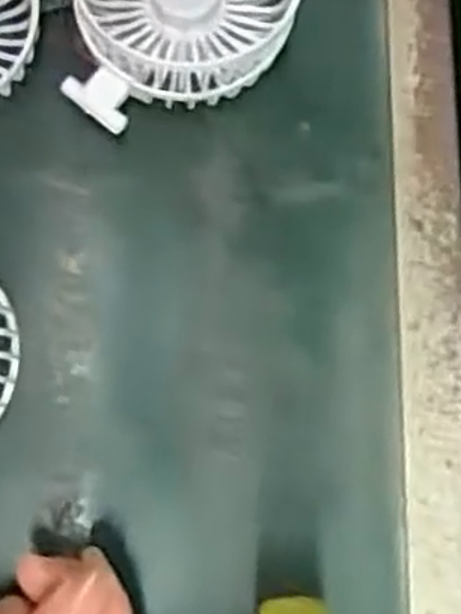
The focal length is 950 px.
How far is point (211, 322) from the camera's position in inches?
15.37

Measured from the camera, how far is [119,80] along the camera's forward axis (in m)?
0.368

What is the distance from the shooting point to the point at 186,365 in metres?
0.388

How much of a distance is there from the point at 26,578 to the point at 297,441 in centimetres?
11.6

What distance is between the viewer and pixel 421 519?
397 millimetres

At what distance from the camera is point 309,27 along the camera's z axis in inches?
16.06

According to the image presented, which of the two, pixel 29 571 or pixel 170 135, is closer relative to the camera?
pixel 29 571

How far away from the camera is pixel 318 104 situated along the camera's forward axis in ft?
1.339

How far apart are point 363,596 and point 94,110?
0.695 ft

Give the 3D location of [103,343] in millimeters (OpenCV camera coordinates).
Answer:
(-52, 14, 389)

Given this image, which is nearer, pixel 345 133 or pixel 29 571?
pixel 29 571

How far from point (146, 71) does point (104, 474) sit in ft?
0.527

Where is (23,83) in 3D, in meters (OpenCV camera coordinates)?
(-0.087, -0.094, 0.390)

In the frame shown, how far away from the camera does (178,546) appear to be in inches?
15.19

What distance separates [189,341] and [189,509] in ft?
0.212

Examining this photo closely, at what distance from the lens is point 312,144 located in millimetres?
405

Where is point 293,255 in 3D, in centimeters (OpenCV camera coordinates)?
(2.5, -2.2, 39.7)

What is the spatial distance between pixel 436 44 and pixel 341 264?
111 millimetres

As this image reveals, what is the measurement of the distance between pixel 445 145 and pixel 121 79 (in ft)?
0.479

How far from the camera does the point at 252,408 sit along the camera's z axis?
38.7 cm
